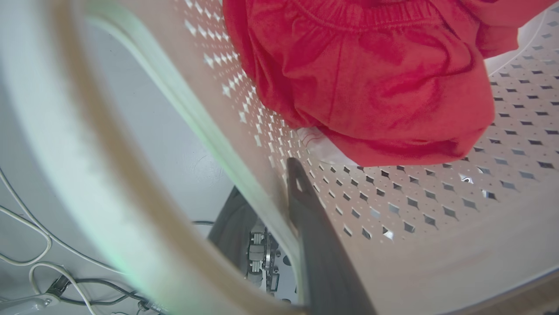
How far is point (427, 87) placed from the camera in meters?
0.133

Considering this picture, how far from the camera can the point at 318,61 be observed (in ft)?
0.470
